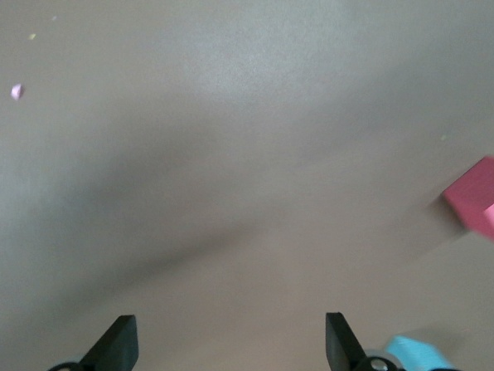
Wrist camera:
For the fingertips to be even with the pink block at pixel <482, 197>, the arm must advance 0.143 m.
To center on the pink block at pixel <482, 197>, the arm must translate right.
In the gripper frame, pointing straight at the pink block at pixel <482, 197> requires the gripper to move up.
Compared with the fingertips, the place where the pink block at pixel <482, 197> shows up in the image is higher.
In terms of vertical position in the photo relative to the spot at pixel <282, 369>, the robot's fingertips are further up.
